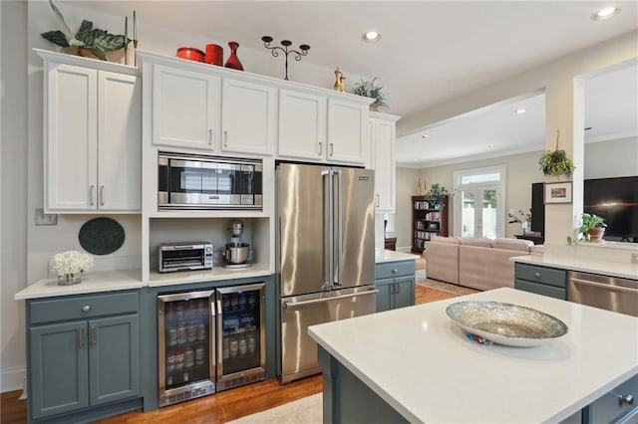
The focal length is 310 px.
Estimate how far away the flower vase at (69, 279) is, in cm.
207.2
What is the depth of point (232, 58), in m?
2.531
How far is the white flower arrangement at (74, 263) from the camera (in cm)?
204.9
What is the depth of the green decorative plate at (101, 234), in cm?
244.5
